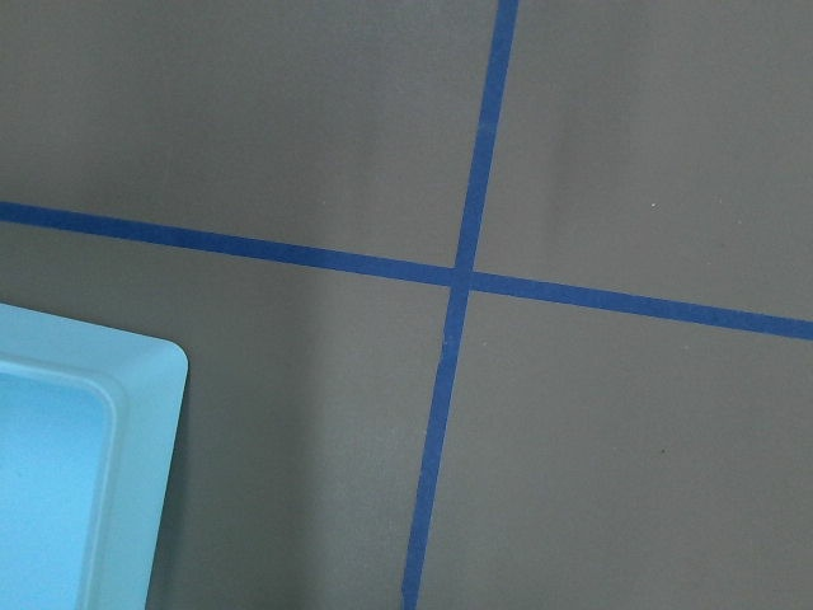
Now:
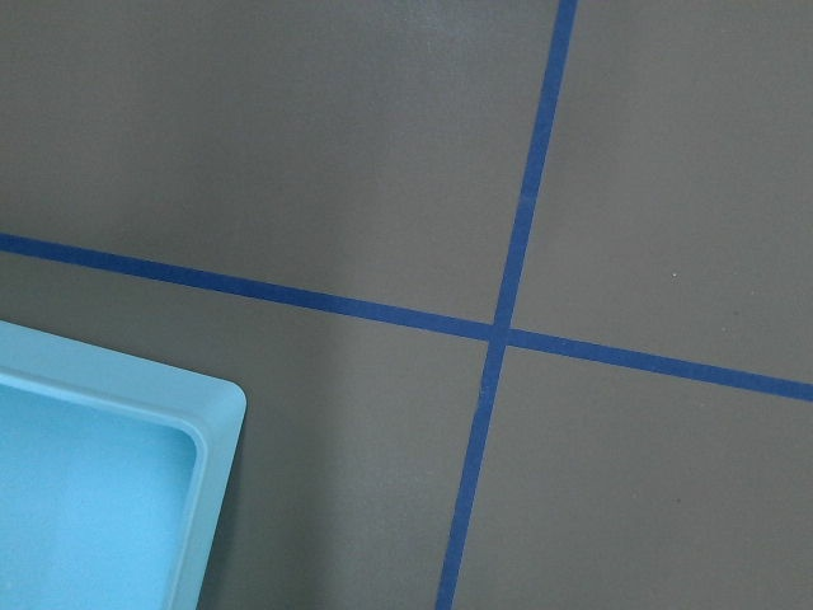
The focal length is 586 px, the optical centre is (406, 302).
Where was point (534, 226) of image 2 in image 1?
[495, 157]
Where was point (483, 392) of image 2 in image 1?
[446, 342]
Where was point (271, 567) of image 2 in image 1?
[227, 537]
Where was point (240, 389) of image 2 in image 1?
[180, 349]
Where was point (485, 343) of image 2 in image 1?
[447, 289]
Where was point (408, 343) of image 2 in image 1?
[362, 292]
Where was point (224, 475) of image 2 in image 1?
[164, 442]
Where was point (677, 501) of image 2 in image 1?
[661, 452]
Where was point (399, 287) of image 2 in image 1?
[349, 231]
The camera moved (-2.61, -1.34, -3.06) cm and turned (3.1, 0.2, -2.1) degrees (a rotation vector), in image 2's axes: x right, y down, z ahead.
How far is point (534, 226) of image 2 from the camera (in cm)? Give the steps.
In image 1: (495, 157)
Lens distortion: small
Without the rotation = (495, 157) rotated by (-3.1, -0.2, 2.1) degrees = (496, 194)
Shift in x = 496 − 534 = -38 px
Pixels from centre = 496 − 406 = 90 px
Depth = (focal length × move right − pixels from centre × move ahead) ÷ shift = (586 × (-2.61) − 90 × (-3.06)) ÷ (-38) = (-1529.46 − (-275.4)) ÷ (-38) = -1254.06 ÷ (-38) = 33.0 cm
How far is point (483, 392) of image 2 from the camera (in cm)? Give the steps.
In image 1: (446, 342)
Lens distortion: small
Without the rotation = (446, 342) rotated by (-3.1, -0.2, 2.1) degrees = (442, 375)
Shift in x = 442 − 483 = -41 px
Pixels from centre = 442 − 406 = 36 px
Depth = (focal length × move right − pixels from centre × move ahead) ÷ shift = (586 × (-2.61) − 36 × (-3.06)) ÷ (-41) = (-1529.46 − (-110.16)) ÷ (-41) = -1419.3 ÷ (-41) = 34.6 cm
